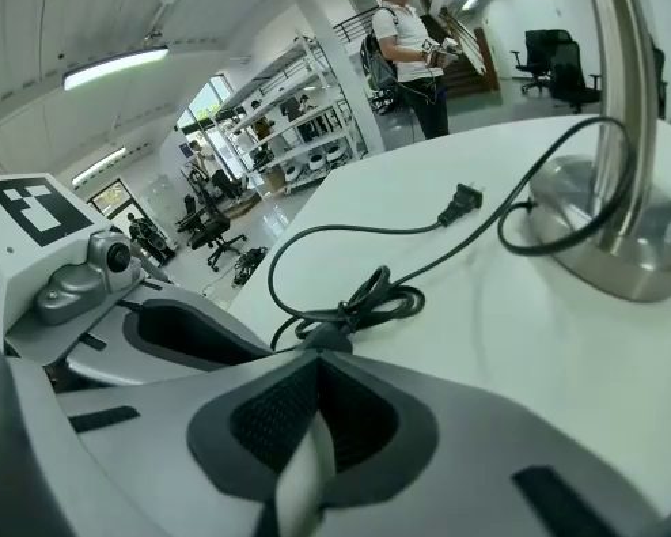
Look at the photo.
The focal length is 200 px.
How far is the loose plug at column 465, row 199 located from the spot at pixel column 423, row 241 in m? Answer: 0.059
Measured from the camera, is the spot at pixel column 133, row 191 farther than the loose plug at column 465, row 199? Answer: yes
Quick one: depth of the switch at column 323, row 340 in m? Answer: 0.123
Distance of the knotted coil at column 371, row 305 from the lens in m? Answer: 0.129
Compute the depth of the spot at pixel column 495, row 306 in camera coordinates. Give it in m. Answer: 0.108
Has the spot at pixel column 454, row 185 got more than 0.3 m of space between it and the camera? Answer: no
